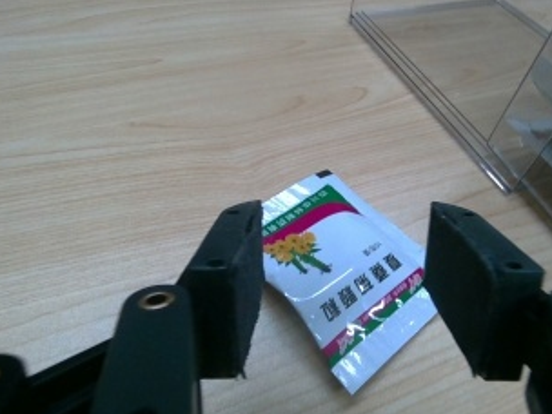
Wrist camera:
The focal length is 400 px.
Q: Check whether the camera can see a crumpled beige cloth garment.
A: no
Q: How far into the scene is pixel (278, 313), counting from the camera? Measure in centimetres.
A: 15.4
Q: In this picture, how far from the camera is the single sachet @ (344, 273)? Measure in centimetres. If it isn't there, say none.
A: 15.2
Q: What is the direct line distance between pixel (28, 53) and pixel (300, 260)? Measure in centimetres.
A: 22.0
